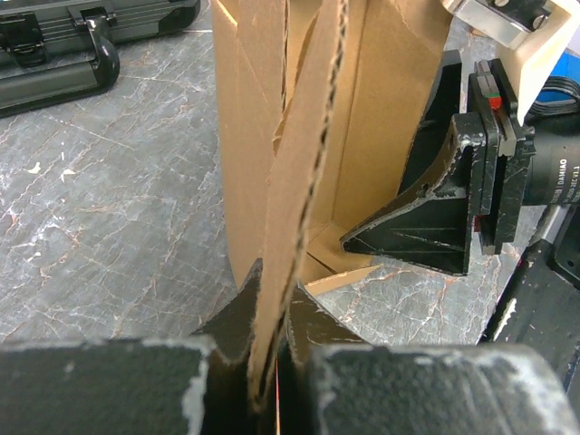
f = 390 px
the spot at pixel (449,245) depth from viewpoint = 23.5 cm.
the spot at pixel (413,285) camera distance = 31.8 cm.
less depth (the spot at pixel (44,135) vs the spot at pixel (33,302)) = The spot at pixel (33,302).
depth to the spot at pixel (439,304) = 31.4 cm.
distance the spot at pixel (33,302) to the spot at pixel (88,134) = 14.7 cm.
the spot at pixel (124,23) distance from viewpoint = 35.7 cm.
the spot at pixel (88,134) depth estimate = 32.9 cm.
